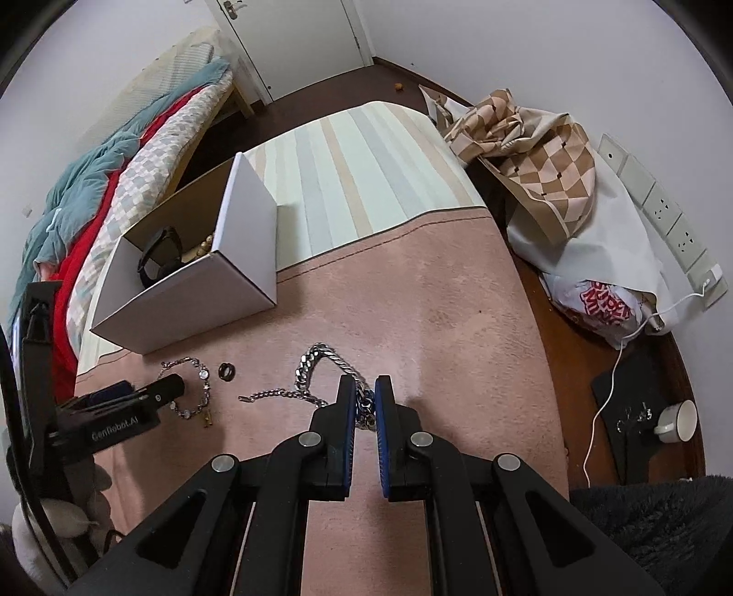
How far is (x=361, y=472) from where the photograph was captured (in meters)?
0.137

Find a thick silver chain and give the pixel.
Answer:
[303,372]

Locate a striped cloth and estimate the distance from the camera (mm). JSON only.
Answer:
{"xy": [361, 184], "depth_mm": 235}

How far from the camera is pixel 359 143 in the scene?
26.4 cm

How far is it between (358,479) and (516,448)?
87 millimetres

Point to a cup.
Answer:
[678,422]

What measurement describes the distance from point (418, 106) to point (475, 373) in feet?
4.688

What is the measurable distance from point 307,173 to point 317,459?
27.2 centimetres

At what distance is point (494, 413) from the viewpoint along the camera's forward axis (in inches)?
5.25

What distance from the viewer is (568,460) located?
0.409 metres

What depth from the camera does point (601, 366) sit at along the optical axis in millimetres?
459

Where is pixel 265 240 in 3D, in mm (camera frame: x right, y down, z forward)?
(-78, -56, 207)

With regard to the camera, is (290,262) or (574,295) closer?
(290,262)

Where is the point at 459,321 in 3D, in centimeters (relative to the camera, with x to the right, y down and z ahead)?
(5.6, 0.6, 16.1)

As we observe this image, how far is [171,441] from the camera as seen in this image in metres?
0.175

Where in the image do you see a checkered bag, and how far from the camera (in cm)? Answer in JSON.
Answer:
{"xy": [540, 156], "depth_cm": 47.1}

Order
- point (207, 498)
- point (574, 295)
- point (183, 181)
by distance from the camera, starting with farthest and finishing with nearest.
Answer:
point (183, 181)
point (574, 295)
point (207, 498)

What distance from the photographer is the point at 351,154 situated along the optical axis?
0.853ft

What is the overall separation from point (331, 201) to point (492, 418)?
0.685 ft

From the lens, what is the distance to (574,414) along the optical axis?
44.6 cm

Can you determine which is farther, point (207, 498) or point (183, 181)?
point (183, 181)
